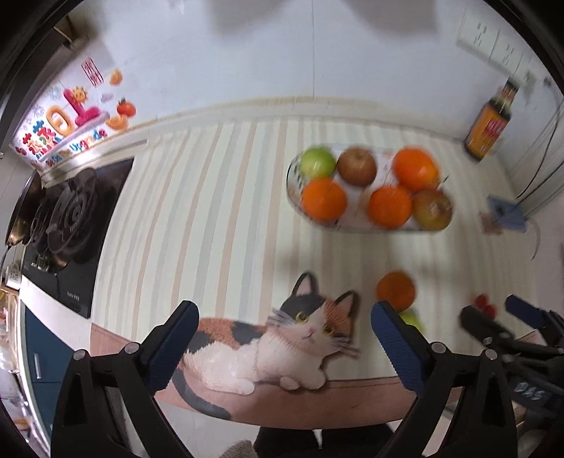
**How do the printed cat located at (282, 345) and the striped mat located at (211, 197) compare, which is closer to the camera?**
The printed cat is nearer.

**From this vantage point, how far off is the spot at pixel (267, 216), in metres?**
The depth is 0.334 m.

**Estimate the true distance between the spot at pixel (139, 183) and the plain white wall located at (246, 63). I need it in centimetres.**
Estimated: 33.4 cm.

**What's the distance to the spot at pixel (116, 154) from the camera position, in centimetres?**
Somewhere near 44.9 cm.

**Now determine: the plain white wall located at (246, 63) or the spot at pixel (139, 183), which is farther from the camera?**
The spot at pixel (139, 183), it's more distant.

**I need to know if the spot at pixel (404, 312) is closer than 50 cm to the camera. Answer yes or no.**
Yes

